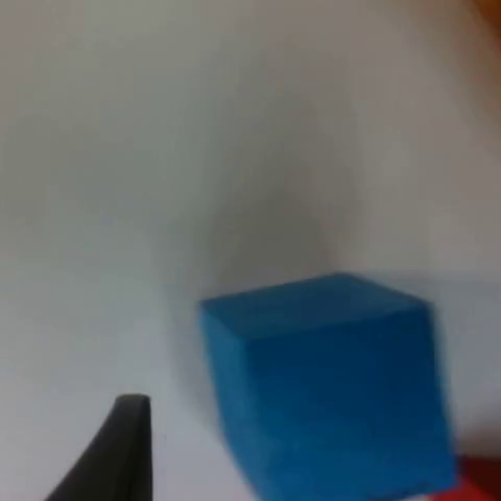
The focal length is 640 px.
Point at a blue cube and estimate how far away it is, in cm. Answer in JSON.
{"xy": [324, 362], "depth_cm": 15.7}
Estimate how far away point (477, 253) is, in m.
0.213
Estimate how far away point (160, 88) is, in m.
0.190
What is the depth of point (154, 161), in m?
0.192
